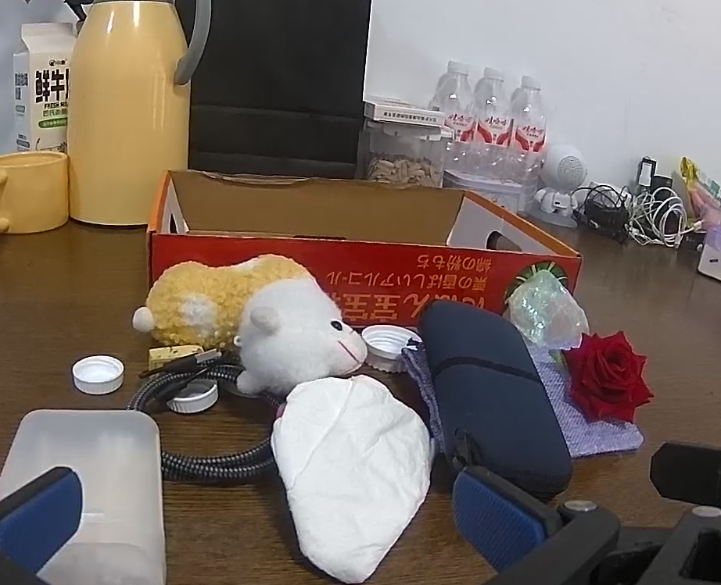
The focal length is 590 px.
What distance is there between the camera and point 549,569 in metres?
0.076

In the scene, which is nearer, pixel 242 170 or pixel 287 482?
pixel 287 482

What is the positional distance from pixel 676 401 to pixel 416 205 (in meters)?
0.347

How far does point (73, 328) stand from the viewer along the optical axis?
368 millimetres

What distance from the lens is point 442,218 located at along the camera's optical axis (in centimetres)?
64.8

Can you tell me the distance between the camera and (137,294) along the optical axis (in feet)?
1.426

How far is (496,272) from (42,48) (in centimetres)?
56.1

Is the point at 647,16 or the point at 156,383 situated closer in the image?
the point at 156,383

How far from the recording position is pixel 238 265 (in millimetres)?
337

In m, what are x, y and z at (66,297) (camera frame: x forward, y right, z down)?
(0.413, -0.226, 0.002)

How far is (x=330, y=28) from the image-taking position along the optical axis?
0.698 m

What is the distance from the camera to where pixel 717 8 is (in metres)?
0.901

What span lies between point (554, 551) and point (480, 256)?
346mm

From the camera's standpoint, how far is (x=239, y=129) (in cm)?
72.5

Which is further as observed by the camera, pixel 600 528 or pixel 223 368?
pixel 223 368

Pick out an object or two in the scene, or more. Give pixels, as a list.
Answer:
- translucent plastic box [89,506]
- coiled braided cable [210,451]

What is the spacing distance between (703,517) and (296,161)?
0.714m

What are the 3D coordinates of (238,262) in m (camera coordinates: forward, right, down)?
(0.372, -0.078, -0.020)
